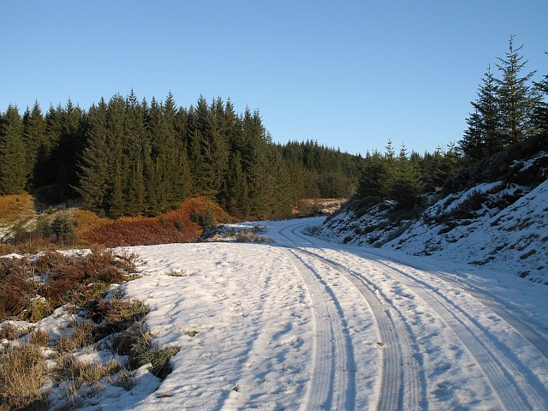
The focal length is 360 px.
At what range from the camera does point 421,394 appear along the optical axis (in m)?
4.03

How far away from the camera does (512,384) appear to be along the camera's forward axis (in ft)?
13.3

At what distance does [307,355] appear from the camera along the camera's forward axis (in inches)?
201

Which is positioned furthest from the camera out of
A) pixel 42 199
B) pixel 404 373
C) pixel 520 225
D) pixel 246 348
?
pixel 42 199

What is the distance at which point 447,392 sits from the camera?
4035 millimetres

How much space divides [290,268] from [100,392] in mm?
7384

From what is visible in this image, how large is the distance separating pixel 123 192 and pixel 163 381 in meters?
48.1

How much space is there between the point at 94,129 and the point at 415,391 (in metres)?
55.7

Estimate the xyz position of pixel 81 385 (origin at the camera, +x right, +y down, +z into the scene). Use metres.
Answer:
(-2.76, 2.59, 5.10)

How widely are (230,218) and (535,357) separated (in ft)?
181

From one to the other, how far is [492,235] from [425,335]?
8.31 metres

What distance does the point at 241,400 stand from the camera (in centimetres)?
405

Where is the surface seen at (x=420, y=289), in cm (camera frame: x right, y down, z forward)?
(338, 194, 819)

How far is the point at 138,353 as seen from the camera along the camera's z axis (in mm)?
5879

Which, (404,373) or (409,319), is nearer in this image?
(404,373)

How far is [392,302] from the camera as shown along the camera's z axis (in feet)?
24.0

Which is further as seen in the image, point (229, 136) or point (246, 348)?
point (229, 136)

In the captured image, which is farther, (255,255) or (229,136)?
(229,136)

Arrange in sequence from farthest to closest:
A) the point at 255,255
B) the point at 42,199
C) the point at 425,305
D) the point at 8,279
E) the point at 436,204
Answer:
the point at 42,199 > the point at 436,204 > the point at 255,255 > the point at 8,279 > the point at 425,305

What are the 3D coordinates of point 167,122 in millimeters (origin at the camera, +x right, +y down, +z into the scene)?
(-19409, -15044, 64688)

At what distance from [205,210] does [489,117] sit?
134ft

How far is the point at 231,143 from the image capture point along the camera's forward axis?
69750 mm

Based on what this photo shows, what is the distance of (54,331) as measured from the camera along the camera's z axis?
7.47m
